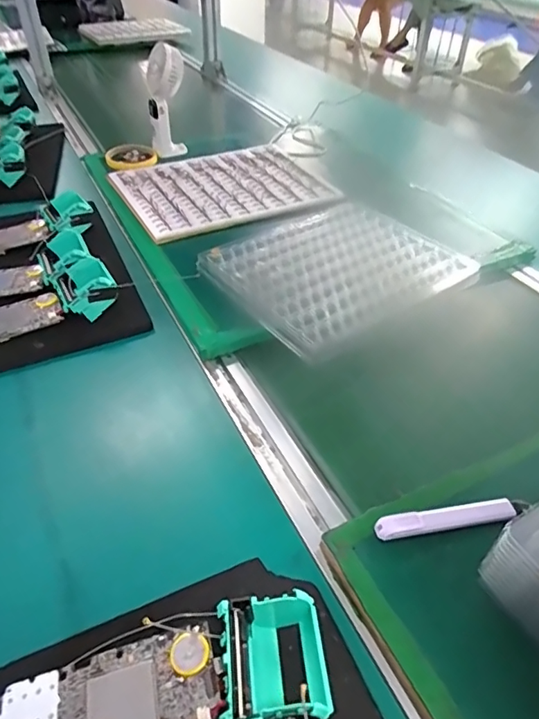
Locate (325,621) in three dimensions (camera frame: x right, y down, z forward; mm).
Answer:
(39, 180, 345)

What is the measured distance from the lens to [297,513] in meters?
0.419

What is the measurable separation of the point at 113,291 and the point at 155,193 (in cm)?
30.9

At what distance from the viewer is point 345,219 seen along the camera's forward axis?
75.9 centimetres

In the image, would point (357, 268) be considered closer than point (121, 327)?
No

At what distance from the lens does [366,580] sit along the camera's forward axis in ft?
1.195

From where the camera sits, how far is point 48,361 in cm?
56.2

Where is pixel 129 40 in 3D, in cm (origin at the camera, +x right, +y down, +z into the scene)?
(-58.4, -133.5, 210.3)

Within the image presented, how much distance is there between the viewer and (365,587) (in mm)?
361

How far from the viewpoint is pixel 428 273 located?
0.650 m

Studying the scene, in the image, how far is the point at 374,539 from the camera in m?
0.381

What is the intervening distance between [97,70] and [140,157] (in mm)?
1587

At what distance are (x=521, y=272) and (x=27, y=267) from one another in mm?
687

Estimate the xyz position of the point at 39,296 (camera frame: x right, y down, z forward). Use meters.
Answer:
(-0.283, -0.078, 0.618)

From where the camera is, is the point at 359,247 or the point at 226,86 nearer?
the point at 359,247

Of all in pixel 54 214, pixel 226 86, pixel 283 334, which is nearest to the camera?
pixel 283 334

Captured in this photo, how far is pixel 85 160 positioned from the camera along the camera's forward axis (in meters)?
1.022

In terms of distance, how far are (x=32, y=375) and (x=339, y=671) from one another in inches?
16.98

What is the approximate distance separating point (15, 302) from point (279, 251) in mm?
340

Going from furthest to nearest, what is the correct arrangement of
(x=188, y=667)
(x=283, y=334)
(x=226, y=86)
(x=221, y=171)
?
(x=226, y=86) > (x=221, y=171) > (x=283, y=334) > (x=188, y=667)

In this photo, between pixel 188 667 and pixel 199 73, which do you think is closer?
pixel 188 667

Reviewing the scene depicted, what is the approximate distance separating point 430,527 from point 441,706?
4.44 inches

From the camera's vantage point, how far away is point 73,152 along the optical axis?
1142 mm
